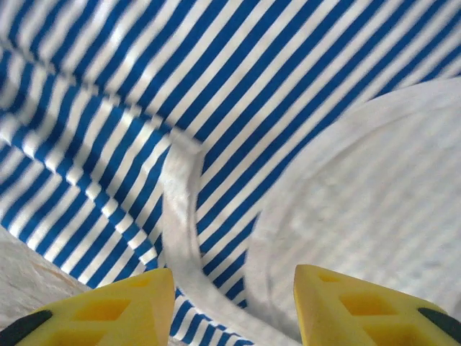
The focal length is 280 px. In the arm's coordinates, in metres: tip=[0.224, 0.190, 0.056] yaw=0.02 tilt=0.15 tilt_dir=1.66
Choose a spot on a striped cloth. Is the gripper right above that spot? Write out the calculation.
Striped cloth: at (106, 81)
Spot straight below the gripper: (234, 217)
Error right in the picture: about -0.054 m
Error up in the picture: about 0.065 m
Picture right, in the arm's axes = (cos(yaw), sin(yaw)) = (cos(0.02), sin(0.02)) = (1.000, 0.020)
Picture up, in the arm's axes = (-sin(yaw), cos(yaw)) = (-0.020, 1.000)
Move = error right * picture right + error up * picture up = -0.054 * (1.000, 0.020) + 0.065 * (-0.020, 1.000) = (-0.055, 0.064) m
New position = tip + move = (0.224, 0.190) + (-0.055, 0.064) = (0.169, 0.254) m
Distance to move = sqrt((-0.055)^2 + 0.064^2) = 0.084 m
Lined up (within 0.02 m)? 0.084 >= 0.02, so no
